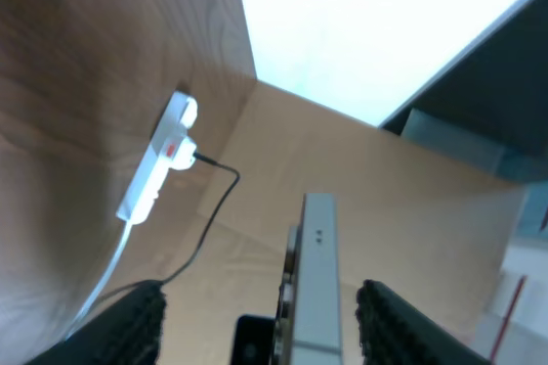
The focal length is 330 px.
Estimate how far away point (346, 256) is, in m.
0.855
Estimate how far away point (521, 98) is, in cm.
66.1
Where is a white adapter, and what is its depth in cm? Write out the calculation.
Position in the image: (172, 146)
Opposite edges: (138, 223), (195, 101)
Size in the image = √((195 - 138)² + (223 - 101)²) = 135 px
Real size ≈ 20.6 cm
Distance from the camera = focal length × real size / size in the image = 330 × 20.6 / 135 = 50.4 cm
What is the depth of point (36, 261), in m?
0.355
